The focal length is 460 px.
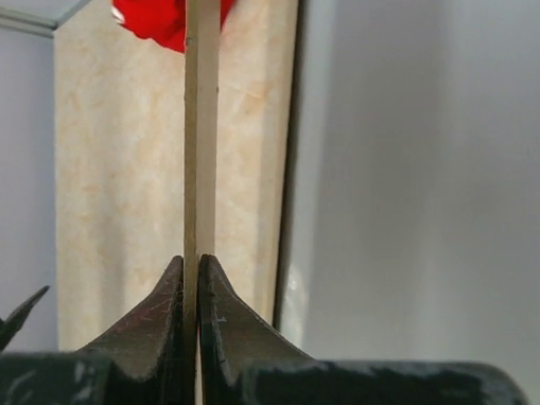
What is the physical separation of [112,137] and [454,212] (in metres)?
0.530

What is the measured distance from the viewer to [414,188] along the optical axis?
37.2cm

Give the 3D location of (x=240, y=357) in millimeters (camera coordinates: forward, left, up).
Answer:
(72, 5, -24)

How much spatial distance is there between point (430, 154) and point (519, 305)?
0.120 metres

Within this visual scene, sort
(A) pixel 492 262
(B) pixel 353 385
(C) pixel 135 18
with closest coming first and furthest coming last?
(B) pixel 353 385 < (A) pixel 492 262 < (C) pixel 135 18

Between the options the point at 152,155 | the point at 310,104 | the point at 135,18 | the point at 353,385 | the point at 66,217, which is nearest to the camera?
the point at 353,385

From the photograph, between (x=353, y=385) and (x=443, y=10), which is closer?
(x=353, y=385)

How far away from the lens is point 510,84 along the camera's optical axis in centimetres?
32.6

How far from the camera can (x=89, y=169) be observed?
2.503ft

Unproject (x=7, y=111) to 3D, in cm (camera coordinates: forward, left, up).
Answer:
(84.6, 52.0, 18.1)

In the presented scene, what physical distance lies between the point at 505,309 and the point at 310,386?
1.114 feet

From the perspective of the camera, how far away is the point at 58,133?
2.806ft

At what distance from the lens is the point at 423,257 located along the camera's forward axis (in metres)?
0.367

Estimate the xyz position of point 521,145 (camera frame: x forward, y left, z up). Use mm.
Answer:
(323, -163, 37)

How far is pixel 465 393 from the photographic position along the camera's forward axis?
0.112 feet

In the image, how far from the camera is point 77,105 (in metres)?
0.794

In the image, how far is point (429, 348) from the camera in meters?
0.365

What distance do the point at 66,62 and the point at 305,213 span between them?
2.082ft

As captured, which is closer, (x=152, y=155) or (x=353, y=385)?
(x=353, y=385)

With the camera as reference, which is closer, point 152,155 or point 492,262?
point 492,262

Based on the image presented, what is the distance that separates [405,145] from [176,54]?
0.341 meters

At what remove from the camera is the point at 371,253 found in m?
0.397

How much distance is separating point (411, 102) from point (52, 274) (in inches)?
31.73
